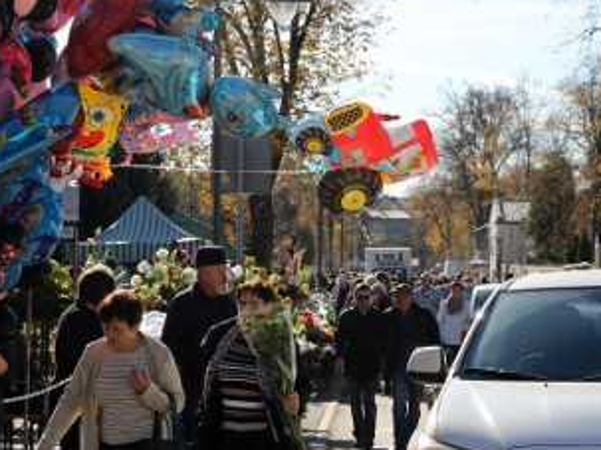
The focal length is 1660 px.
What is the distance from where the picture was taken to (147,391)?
28.6 ft

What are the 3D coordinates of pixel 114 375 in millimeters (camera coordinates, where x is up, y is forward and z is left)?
(-805, 8840, 996)

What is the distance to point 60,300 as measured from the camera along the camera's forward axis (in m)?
15.1

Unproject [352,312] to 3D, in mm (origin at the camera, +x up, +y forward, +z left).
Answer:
(-981, 18611, -579)

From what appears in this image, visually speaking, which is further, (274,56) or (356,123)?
(274,56)

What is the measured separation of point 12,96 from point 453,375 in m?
3.23

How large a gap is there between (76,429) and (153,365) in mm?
3362

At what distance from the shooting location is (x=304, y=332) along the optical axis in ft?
70.0

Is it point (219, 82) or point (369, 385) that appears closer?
point (219, 82)

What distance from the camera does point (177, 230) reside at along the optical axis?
3637 cm

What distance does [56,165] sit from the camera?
413 inches

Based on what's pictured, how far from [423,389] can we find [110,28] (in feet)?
30.5

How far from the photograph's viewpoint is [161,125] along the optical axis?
39.5 feet

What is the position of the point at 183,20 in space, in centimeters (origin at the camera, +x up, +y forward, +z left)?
(132, 1076, 76)

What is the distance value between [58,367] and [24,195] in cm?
222

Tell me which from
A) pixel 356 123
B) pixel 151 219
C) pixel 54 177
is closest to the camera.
pixel 54 177

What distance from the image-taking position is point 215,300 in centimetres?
1161

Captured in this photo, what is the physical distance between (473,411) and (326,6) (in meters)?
33.1

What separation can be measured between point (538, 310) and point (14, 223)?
326cm

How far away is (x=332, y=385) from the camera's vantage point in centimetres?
3070

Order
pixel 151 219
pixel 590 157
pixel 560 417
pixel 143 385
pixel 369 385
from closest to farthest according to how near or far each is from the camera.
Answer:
pixel 560 417
pixel 143 385
pixel 369 385
pixel 151 219
pixel 590 157

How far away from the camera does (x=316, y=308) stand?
2710cm

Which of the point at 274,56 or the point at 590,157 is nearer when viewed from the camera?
the point at 274,56
